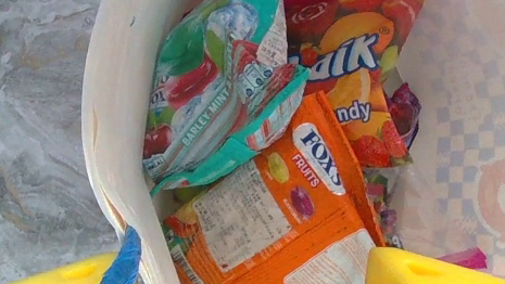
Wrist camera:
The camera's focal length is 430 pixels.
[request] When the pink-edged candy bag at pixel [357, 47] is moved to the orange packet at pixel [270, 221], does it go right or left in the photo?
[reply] left
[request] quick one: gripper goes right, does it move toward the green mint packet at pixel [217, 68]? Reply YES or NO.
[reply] NO
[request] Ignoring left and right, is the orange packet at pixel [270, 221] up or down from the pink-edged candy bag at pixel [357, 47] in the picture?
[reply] down
